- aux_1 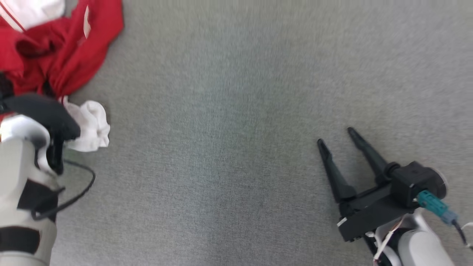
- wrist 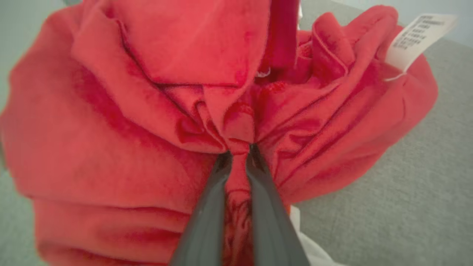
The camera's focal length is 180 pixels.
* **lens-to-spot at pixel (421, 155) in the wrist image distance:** 10.6 cm
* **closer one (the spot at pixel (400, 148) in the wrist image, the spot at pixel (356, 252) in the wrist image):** The spot at pixel (356, 252) in the wrist image
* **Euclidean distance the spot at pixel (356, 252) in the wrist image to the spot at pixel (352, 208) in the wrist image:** 2.1 cm
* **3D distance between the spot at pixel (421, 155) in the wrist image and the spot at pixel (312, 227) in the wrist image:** 8.6 cm
